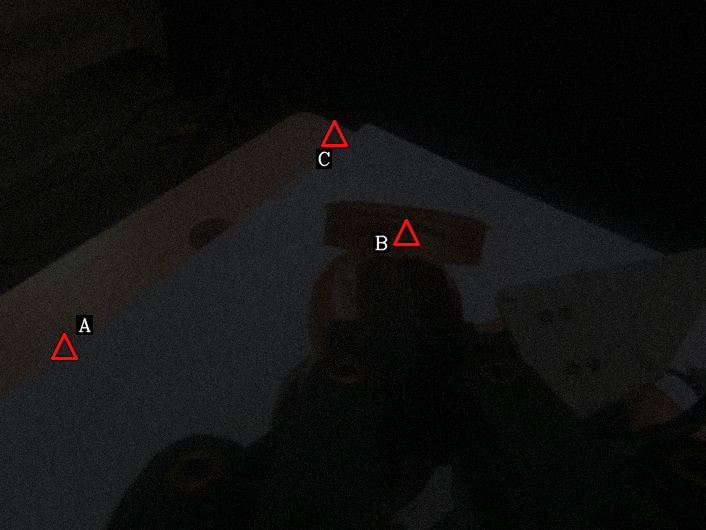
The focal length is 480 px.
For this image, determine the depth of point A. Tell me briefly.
The camera is separated from point A by 14.9 inches.
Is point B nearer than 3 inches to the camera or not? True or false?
false
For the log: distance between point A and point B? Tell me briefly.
Measured point to point, point A and point B are 14.3 inches apart.
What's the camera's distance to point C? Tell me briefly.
Point C appears at a camera distance of 24.7 inches.
